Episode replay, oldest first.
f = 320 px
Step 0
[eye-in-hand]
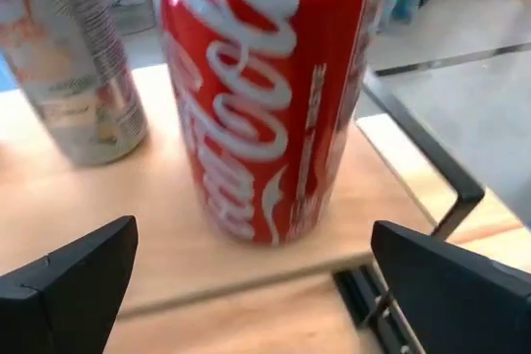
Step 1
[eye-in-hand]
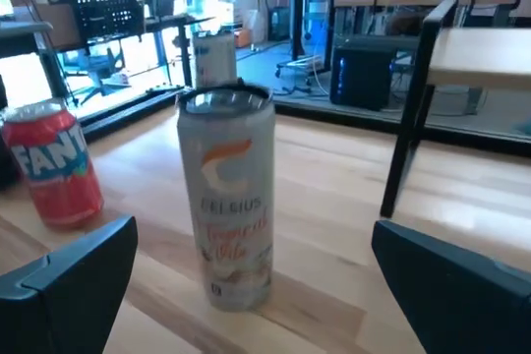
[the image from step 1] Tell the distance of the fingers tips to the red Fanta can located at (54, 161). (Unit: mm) 252
